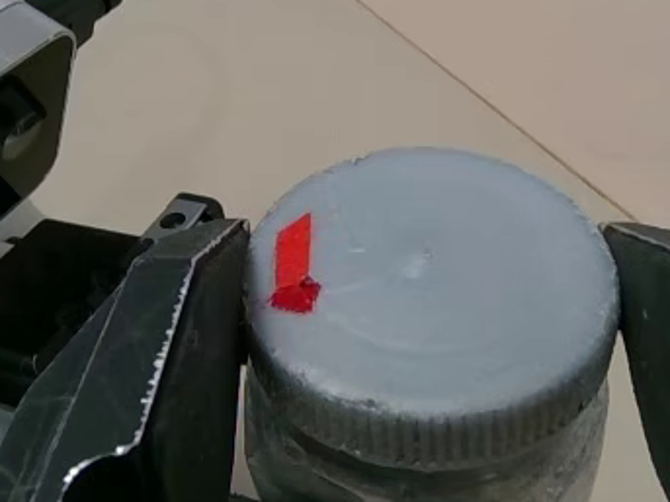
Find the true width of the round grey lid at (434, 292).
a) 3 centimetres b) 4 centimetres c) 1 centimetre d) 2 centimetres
b

